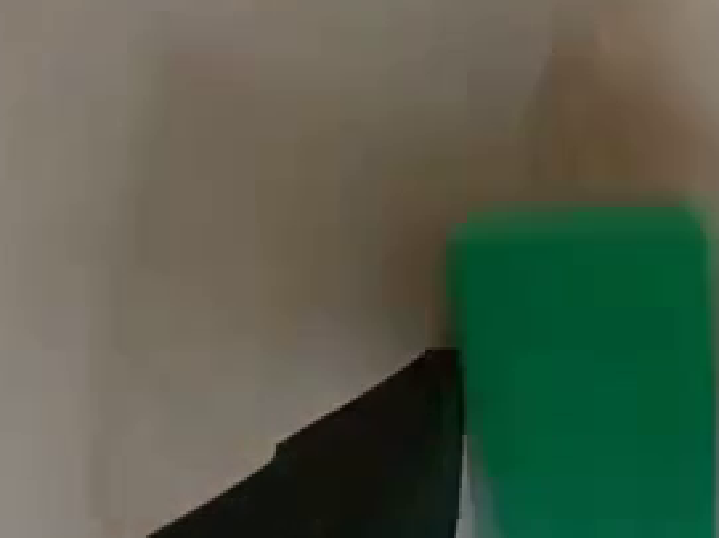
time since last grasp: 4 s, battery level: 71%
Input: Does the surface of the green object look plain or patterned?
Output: It looks plain, with no clear pattern or markings on it.
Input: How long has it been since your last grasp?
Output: 4 seconds.
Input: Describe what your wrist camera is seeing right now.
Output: The view is very blurry, with a solid green object at the lower right. A black angular shape reaches up from the bottom edge beside it. The background is a soft mix of greyish beige and brown.
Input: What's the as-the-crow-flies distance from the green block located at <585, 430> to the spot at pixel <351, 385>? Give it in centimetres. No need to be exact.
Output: 4 cm
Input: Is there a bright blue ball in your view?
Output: No, there isn't.
